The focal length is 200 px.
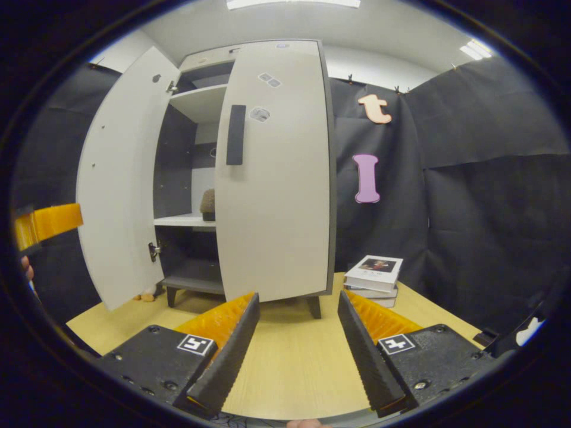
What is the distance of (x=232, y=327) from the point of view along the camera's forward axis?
0.093 m

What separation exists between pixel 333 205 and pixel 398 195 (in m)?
0.765

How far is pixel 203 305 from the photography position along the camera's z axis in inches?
19.56

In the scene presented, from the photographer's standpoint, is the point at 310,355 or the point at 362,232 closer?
the point at 310,355

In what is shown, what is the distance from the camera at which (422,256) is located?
38.52 inches

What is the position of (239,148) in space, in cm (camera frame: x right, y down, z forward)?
(-9.5, -15.1, 36.1)

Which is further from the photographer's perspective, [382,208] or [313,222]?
[382,208]

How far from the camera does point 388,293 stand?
20.56 inches

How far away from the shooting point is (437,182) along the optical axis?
2.711ft

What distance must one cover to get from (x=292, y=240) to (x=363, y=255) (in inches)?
29.16

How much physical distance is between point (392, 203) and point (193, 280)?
105.7 centimetres

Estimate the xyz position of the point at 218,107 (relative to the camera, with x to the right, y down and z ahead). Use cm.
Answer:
(-24.8, -43.8, 55.8)

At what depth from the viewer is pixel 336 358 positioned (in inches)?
11.05

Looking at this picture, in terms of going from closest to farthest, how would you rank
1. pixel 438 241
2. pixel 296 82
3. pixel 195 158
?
pixel 296 82, pixel 195 158, pixel 438 241

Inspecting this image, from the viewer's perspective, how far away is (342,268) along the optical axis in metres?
0.987

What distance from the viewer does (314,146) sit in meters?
0.419

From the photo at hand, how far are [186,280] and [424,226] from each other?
1.262 metres

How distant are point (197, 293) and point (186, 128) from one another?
2.292 feet

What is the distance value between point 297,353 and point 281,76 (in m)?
0.776

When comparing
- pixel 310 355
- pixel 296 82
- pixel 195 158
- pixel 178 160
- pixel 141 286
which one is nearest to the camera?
pixel 310 355

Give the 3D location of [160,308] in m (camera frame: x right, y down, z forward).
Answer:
(-0.403, 0.335, 0.432)

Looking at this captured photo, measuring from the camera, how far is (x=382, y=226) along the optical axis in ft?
3.236

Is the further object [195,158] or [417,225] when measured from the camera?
[417,225]
